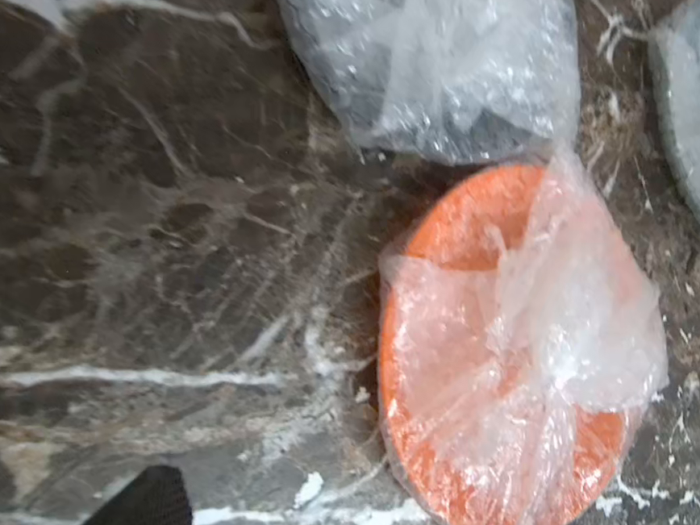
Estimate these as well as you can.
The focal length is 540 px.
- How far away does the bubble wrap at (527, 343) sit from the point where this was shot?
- 21.1cm
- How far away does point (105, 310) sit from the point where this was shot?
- 19.2cm
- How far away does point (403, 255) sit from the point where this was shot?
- 21.2cm
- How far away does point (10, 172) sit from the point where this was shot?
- 18.1cm
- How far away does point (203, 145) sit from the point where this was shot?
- 20.1cm
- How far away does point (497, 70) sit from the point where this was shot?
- 21.5cm
